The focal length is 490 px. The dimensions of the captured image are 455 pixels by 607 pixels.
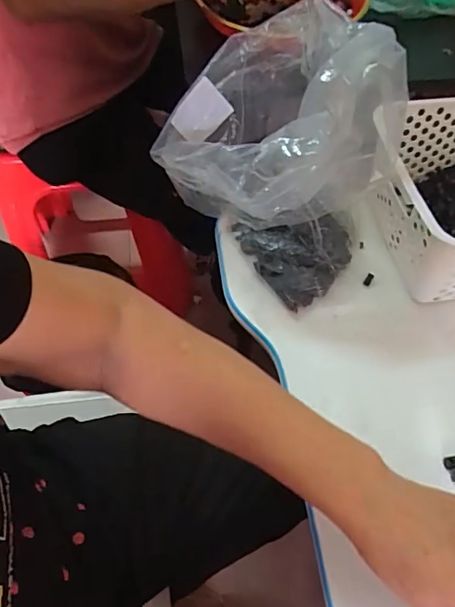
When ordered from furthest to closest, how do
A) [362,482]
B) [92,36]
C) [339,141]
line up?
[92,36] > [339,141] > [362,482]

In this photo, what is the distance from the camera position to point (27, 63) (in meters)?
0.799

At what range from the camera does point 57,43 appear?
2.547 ft

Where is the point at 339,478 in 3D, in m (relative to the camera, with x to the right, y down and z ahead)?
(0.077, 0.119, 0.318)

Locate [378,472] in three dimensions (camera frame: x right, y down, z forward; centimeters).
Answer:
(10.5, 11.7, 32.2)

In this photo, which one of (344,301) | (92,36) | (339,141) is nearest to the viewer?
(339,141)

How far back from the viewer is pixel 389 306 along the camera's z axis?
1.688 ft

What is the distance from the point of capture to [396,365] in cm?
48.0

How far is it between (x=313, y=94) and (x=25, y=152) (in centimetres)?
58.2

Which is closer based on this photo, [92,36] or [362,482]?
[362,482]

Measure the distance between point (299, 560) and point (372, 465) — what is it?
70.6 centimetres

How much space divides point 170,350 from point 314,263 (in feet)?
0.790

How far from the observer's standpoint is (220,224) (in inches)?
22.62

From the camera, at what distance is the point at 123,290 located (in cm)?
33.5

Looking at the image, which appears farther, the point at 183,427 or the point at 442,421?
the point at 442,421

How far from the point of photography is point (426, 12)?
2.262 ft

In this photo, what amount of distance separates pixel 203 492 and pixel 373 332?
25.3 cm

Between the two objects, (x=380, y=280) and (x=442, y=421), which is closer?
(x=442, y=421)

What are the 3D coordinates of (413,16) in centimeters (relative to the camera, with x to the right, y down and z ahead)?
(26.5, -40.2, 69.1)

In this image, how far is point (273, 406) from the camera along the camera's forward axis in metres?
0.333

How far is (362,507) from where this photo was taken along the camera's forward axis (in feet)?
1.017

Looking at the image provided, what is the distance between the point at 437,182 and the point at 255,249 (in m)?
0.259

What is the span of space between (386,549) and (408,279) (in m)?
0.303
